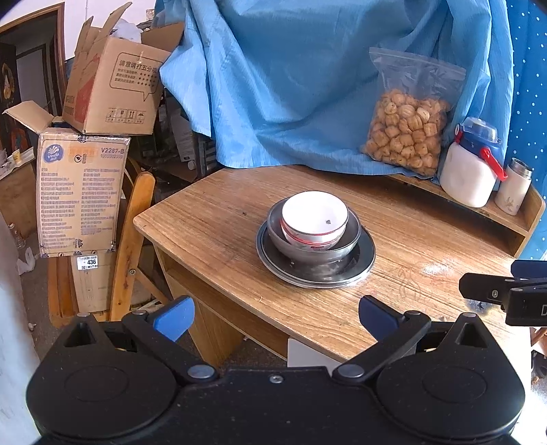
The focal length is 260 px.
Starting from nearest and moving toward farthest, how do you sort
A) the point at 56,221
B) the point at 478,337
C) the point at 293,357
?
1. the point at 478,337
2. the point at 293,357
3. the point at 56,221

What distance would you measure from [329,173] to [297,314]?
0.39 metres

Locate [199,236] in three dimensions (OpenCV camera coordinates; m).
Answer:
(-0.122, 0.001, 0.393)

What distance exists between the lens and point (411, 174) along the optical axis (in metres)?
0.45

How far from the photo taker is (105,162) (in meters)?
0.43

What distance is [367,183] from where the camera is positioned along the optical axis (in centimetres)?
55.9

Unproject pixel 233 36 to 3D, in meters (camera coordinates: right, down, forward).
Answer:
(-0.091, -0.420, 0.413)

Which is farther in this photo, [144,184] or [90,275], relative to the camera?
[90,275]

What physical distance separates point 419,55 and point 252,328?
0.61 m

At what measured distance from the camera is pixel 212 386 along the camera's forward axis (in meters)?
0.05

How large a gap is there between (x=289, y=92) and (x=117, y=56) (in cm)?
38.4

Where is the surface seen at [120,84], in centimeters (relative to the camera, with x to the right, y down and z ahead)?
(-29.7, -28.8, 35.8)

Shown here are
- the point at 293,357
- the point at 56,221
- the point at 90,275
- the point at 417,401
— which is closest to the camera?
the point at 417,401

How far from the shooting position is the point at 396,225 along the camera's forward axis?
0.44 metres

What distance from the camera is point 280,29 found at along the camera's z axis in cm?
38.5

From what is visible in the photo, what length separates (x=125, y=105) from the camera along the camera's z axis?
1.289ft

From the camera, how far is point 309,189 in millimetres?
524

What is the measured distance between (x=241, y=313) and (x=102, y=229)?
376 millimetres

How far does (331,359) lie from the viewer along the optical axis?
0.861 ft

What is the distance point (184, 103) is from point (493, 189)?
655mm

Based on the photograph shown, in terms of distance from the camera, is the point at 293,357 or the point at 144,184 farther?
the point at 144,184

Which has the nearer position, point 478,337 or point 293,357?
point 478,337

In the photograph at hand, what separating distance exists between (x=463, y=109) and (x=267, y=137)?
44.8 centimetres
